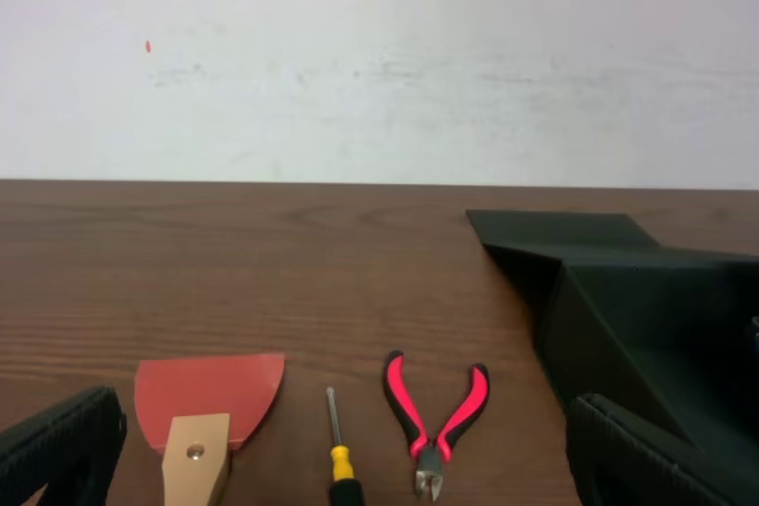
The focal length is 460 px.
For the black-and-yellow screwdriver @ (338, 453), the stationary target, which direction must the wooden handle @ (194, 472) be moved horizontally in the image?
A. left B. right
B. right
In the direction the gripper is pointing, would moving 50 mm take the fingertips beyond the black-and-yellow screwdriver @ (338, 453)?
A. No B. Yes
A. No
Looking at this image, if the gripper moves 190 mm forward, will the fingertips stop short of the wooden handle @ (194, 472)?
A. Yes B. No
B. No
